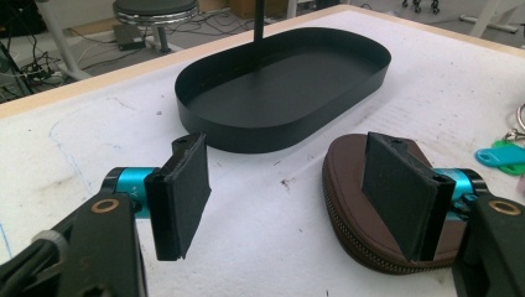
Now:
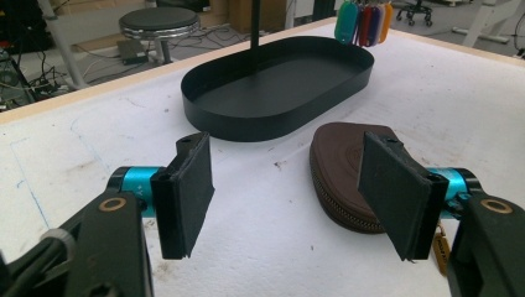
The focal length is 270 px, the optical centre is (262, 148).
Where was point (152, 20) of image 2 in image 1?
[149, 4]
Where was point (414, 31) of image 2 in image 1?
[420, 19]
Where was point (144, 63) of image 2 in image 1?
[141, 49]
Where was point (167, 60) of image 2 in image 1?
[164, 47]
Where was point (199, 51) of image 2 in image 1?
[198, 37]
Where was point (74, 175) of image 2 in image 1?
[50, 194]
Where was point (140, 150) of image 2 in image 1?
[128, 162]
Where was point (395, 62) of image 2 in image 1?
[411, 58]
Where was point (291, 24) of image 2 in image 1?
[294, 9]
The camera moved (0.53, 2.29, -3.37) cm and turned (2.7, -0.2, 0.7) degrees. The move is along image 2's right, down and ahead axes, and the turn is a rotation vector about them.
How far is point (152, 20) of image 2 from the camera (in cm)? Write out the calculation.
Same point in image 1: (149, 4)
Lens distortion: small
Corrected for the turn = (149, 4) rotated by (-2.7, 0.2, -0.7) degrees = (151, 21)
Parallax in x = 151 - 152 = -1 px, too small to triangulate
Depth by eye ≈ 103.7 cm
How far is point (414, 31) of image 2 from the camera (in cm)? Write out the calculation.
Same point in image 1: (420, 19)
Lens distortion: small
Corrected for the turn = (420, 19) rotated by (-2.7, 0.2, -0.7) degrees = (416, 32)
Parallax in x = 416 - 414 = 2 px, too small to triangulate
Depth by eye ≈ 266.4 cm
